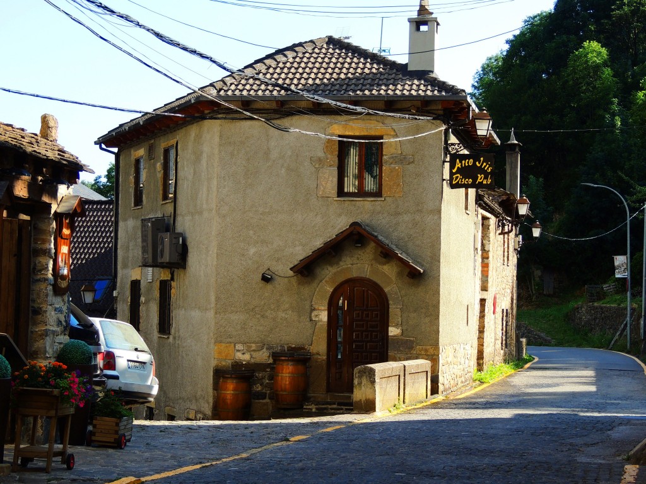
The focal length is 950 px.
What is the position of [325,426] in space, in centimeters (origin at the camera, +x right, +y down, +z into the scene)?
(4, 261, 1343)

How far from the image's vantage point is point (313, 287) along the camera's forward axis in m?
19.0

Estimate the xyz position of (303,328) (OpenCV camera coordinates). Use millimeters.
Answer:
(-397, 1721, 18953)

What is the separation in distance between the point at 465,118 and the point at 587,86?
133ft

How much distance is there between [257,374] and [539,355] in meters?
23.5

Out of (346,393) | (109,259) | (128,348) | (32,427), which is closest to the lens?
(32,427)

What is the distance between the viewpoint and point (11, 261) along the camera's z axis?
424 inches

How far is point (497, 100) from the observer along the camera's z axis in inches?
2346

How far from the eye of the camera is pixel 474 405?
16609 mm

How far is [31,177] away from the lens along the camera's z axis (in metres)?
10.8

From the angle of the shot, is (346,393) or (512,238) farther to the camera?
(512,238)

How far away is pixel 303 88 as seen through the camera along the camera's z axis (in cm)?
1922

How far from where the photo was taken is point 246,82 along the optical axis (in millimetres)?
19406

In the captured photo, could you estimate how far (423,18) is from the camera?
67.8 ft

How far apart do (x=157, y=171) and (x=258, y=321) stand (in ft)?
17.4

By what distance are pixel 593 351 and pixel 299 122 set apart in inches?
1125

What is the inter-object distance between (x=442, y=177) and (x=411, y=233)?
50.6 inches

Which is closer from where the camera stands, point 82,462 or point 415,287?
point 82,462

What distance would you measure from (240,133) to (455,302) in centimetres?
596

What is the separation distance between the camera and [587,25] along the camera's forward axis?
62438 mm

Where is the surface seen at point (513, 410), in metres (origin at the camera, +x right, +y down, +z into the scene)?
(3.13, 2.77, 15.59)

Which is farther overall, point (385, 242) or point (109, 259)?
point (109, 259)

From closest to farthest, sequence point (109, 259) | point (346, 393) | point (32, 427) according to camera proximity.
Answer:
point (32, 427), point (346, 393), point (109, 259)
